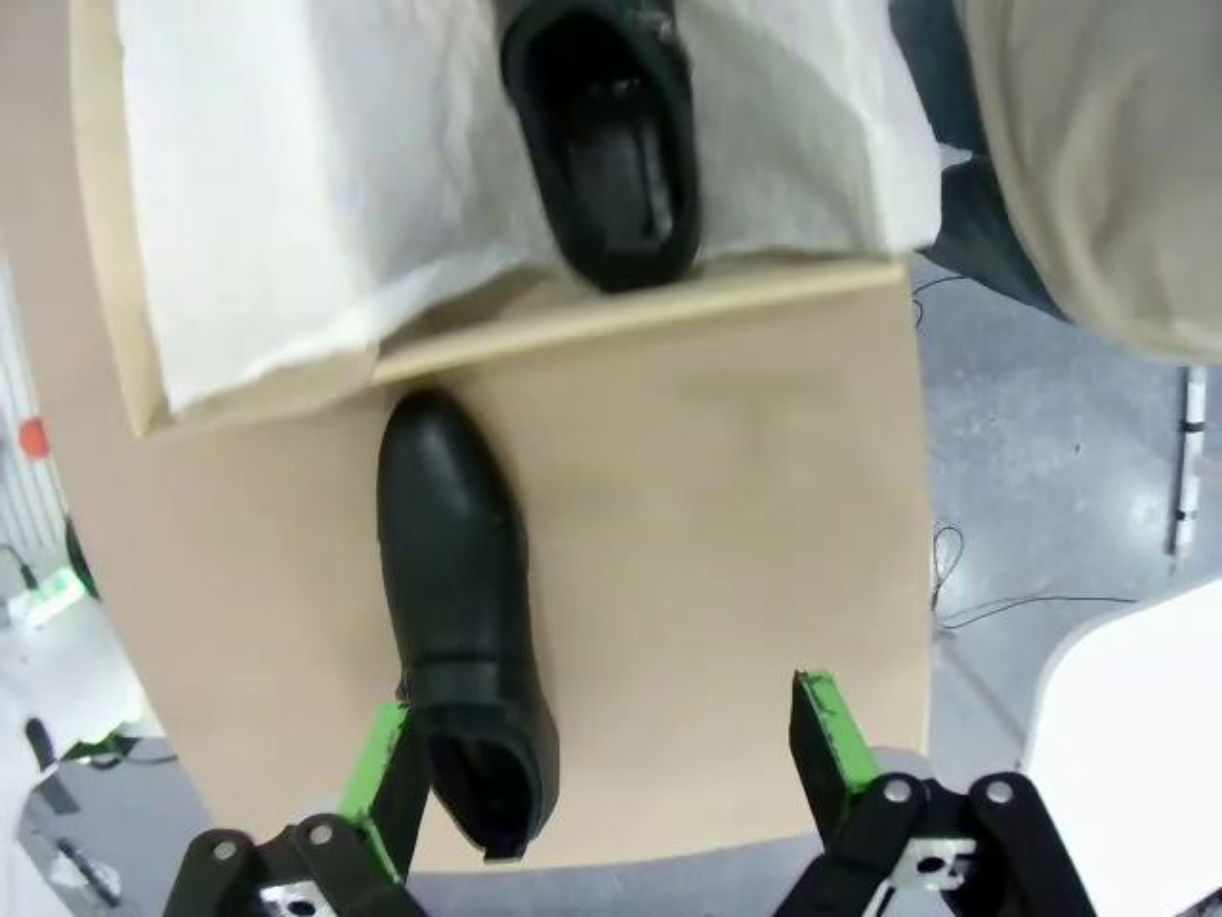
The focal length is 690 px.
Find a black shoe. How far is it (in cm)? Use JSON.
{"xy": [451, 533], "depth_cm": 34.9}
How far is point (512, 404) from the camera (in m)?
0.38
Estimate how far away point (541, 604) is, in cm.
41.5
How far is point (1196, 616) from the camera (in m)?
0.41
